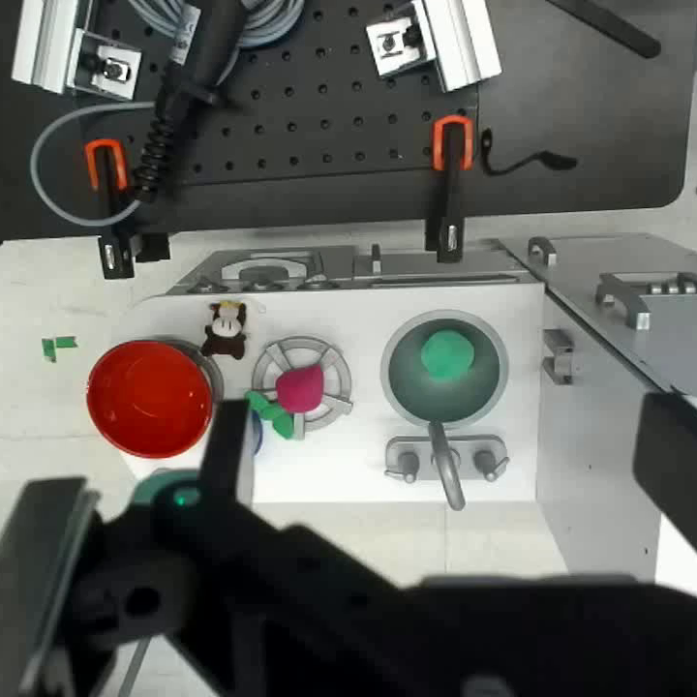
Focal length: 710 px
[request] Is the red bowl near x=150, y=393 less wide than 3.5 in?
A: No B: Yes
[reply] A
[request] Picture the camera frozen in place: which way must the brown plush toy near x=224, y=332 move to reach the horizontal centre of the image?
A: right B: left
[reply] A
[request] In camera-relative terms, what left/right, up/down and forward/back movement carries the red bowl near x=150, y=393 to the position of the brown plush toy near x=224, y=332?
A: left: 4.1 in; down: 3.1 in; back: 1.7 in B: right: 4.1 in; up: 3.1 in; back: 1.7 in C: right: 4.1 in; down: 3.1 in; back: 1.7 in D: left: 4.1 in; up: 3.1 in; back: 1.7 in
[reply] B
